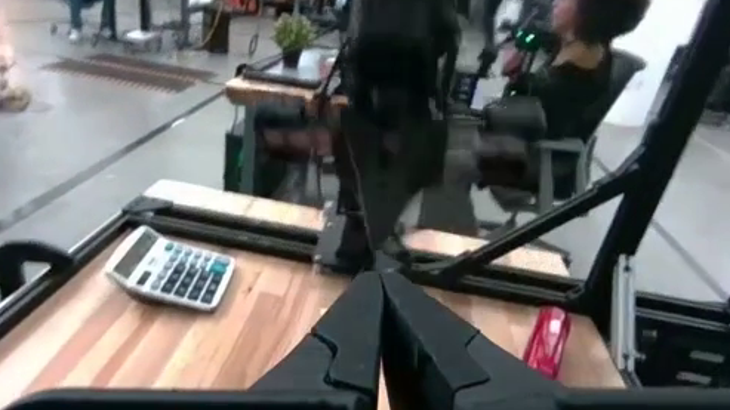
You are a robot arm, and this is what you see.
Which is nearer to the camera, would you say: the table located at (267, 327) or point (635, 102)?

table located at (267, 327)

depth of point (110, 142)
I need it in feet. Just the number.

10.6

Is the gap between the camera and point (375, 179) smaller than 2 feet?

Yep.

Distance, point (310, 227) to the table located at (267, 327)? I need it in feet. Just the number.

0.8

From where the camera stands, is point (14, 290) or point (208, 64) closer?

point (14, 290)

